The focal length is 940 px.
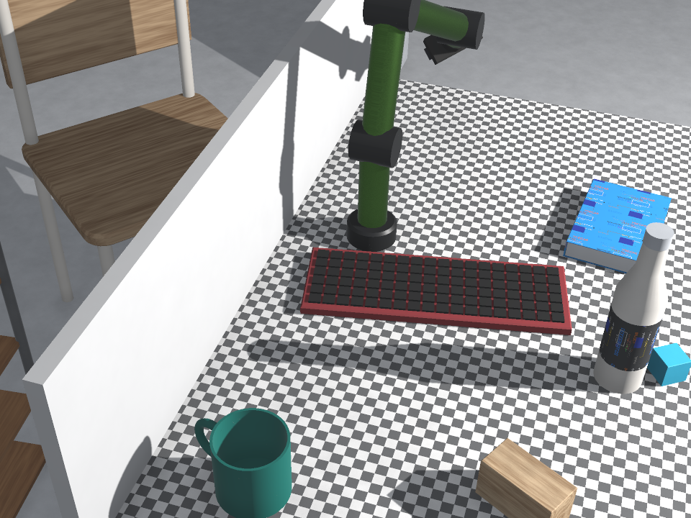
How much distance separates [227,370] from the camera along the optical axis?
1.17 meters

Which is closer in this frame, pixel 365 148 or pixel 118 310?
pixel 118 310

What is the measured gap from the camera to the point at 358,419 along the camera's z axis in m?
1.12

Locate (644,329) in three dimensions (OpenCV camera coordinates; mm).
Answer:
(346, 82, 1086)

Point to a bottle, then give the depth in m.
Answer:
(635, 316), 1.076 m

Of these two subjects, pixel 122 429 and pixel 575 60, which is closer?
pixel 122 429

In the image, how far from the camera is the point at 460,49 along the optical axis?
1506 millimetres

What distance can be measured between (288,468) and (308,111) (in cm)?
59.1

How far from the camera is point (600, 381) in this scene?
45.77 inches

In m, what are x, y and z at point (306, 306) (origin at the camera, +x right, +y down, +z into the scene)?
(-0.052, 0.063, 1.248)

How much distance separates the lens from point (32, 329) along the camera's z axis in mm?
2248

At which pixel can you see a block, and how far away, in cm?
[669, 364], 114.7 cm

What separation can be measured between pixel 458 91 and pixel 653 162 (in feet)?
1.24

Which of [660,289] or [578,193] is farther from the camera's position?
[578,193]

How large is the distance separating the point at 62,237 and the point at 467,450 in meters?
1.73

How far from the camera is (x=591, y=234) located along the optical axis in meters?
1.36

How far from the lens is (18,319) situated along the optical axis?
1.72m

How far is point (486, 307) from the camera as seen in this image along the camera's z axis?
4.094 ft

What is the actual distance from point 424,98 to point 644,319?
75.6 cm
